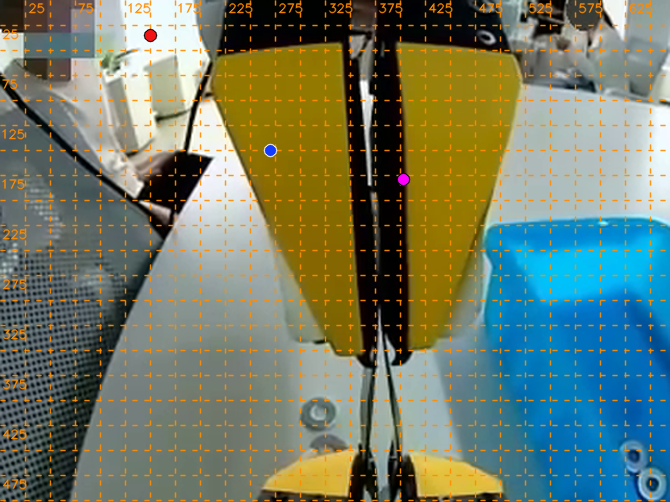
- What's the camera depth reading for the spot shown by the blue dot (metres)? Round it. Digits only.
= 0.06
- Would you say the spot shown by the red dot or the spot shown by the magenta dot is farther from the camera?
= spot shown by the red dot
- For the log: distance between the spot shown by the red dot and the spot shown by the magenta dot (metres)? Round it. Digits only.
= 4.73
